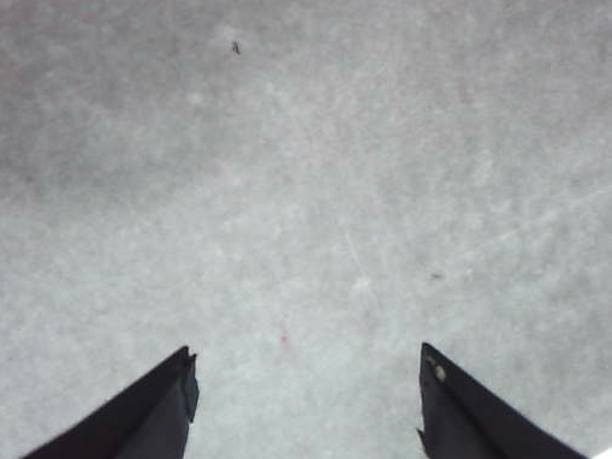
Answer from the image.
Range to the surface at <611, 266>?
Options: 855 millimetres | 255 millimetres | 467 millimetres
255 millimetres
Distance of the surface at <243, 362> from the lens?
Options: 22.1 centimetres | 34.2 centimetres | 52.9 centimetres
22.1 centimetres
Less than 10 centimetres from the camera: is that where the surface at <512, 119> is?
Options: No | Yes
No
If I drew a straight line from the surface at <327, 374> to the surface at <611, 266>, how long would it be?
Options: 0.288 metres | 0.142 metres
0.142 metres
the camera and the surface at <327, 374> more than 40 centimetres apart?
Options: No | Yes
No
